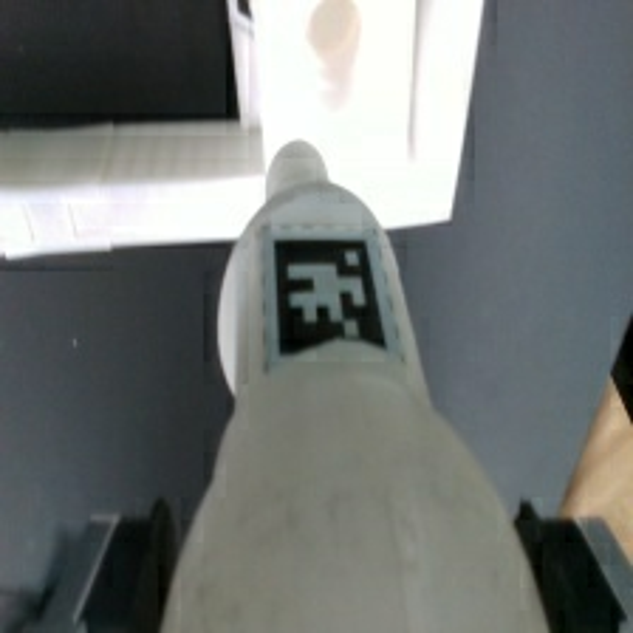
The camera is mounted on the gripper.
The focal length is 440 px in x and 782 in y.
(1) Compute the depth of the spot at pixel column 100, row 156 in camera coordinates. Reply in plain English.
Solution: 21.7 cm.
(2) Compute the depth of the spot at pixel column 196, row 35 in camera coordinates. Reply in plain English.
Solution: 21.5 cm.
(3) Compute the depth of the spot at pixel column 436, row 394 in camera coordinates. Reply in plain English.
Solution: 32.7 cm.
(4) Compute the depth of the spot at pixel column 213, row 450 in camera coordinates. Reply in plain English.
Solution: 32.9 cm.
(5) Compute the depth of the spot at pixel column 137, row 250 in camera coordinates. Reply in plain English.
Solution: 25.9 cm.
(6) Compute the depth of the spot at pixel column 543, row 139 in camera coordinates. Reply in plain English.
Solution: 25.4 cm.
